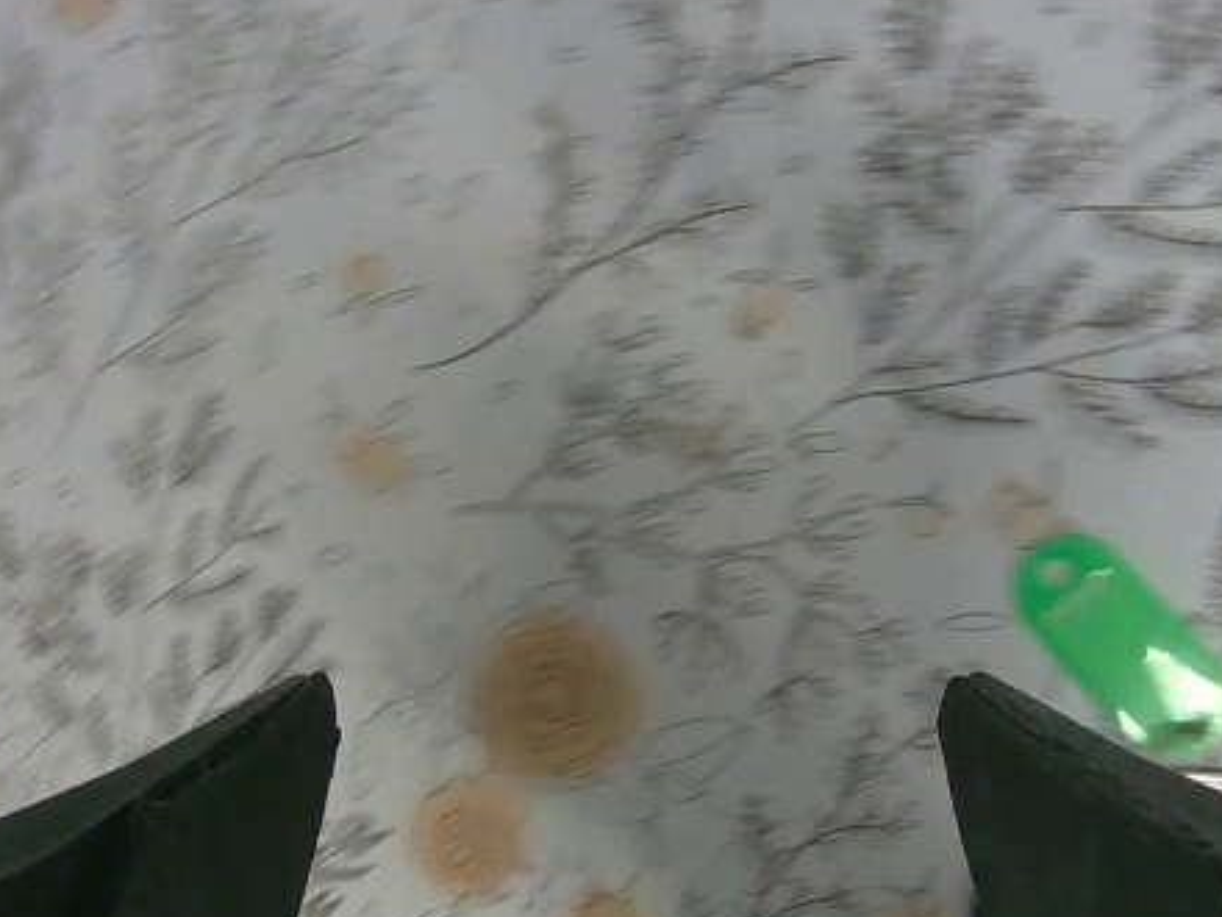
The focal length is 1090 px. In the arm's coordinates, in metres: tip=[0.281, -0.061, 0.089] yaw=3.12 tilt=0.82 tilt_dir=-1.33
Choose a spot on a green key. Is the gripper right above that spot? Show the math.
Green key: at (1123, 643)
Going straight down, the gripper lands at: (750, 623)
Gap right in the picture ≈ 0.073 m
Gap up in the picture ≈ -0.001 m
Picture right, in the arm's axes = (cos(yaw), sin(yaw)) = (cos(3.12), sin(3.12)) = (-1.000, 0.022)
Picture up, in the arm's axes = (-sin(yaw), cos(yaw)) = (-0.022, -1.000)
Move = gap right × picture right + gap up × picture up = 0.073 × (-1.000, 0.022) + (-0.001) × (-0.022, -1.000) = (-0.073, 0.003) m
New position = tip + move = (0.281, -0.061) + (-0.073, 0.003) = (0.208, -0.058) m
Length of the move = √((-0.073)² + 0.003²) = 0.073 m
Lined up (within 0.02 m)? 0.073 ≥ 0.02, so no
